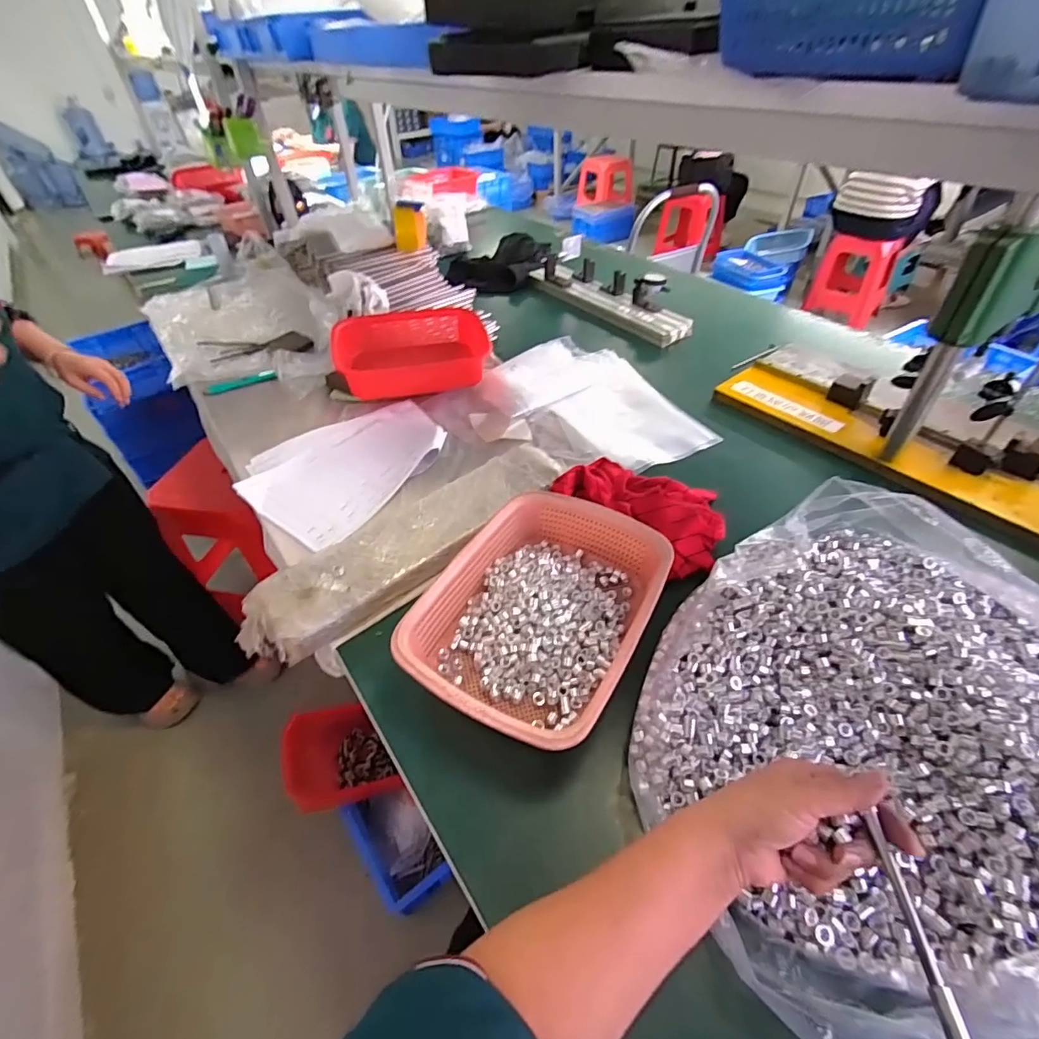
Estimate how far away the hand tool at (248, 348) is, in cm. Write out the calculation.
Opposite edges: (201, 347), (306, 335)
Physical size across the line of sight ≈ 23.6 cm
Apparent size = sqrt((306 - 201)^2 + (347 - 335)^2) = 106 px
Focal length ≈ 500 px
Distance = focal length * physical size / apparent size = 500 * 23.6 / 106 = 111.3 cm
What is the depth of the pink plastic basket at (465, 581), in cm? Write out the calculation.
Opposite edges: (586, 501), (476, 721)
Physical size across the line of sight ≈ 27.8 cm
Apparent size = sqrt((586 - 476)^2 + (721 - 501)^2) = 246 px
Distance = focal length * physical size / apparent size = 500 * 27.8 / 246 = 56.5 cm
